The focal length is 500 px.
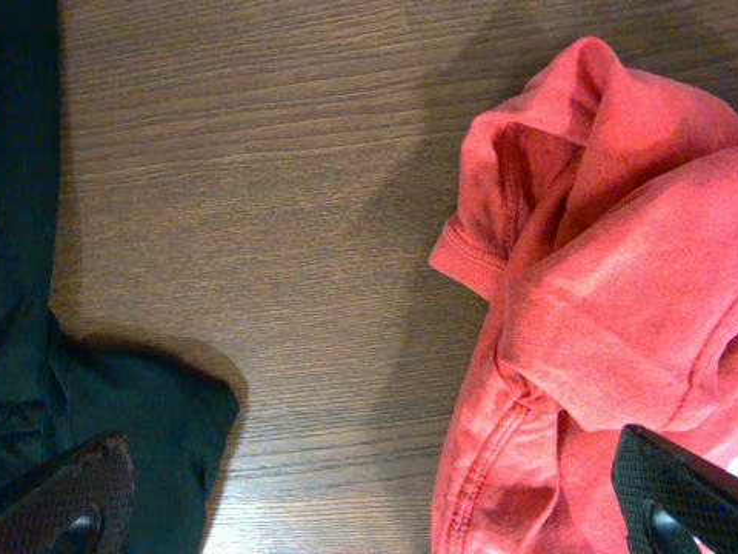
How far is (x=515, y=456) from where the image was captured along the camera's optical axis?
0.659ft

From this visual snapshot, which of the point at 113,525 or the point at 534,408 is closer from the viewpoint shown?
the point at 113,525

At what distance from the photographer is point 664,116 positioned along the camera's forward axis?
0.567 ft

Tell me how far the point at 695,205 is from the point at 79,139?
0.928 ft

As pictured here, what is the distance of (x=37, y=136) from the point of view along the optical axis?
0.841 feet

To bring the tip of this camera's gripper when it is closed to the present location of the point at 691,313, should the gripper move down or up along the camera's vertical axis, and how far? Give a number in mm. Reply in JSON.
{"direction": "up", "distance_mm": 21}

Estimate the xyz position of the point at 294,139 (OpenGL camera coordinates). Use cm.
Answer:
(-3.7, 6.8, -24.6)

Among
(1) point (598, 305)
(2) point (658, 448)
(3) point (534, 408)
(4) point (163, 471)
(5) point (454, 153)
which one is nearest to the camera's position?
(2) point (658, 448)

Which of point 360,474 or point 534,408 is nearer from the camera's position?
point 534,408

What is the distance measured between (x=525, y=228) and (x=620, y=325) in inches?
2.34

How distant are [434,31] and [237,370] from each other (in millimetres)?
194

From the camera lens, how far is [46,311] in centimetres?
26.4

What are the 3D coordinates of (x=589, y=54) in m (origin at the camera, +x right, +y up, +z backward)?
(0.081, 0.081, -0.180)

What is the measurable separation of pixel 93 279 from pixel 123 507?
0.685ft

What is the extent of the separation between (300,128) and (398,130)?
0.048m

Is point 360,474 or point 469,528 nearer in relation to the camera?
point 469,528

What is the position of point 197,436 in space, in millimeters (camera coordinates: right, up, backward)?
(-88, -82, -256)

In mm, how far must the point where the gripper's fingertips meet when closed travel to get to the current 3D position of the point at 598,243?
112

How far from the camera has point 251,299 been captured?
0.847 feet

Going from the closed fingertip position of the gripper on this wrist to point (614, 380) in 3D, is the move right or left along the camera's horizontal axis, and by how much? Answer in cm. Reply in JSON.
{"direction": "right", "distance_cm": 8.4}

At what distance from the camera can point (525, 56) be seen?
0.741ft

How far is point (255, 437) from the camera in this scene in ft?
0.871

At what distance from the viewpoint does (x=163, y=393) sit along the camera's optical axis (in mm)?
257

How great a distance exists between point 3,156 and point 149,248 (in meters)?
0.087

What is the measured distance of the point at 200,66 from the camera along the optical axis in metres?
0.250

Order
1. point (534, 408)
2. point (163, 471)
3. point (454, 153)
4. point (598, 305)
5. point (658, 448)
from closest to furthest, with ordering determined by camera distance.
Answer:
point (658, 448) < point (598, 305) < point (534, 408) < point (454, 153) < point (163, 471)

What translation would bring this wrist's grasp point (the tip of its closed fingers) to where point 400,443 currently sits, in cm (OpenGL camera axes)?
(1.6, -5.1, -15.9)
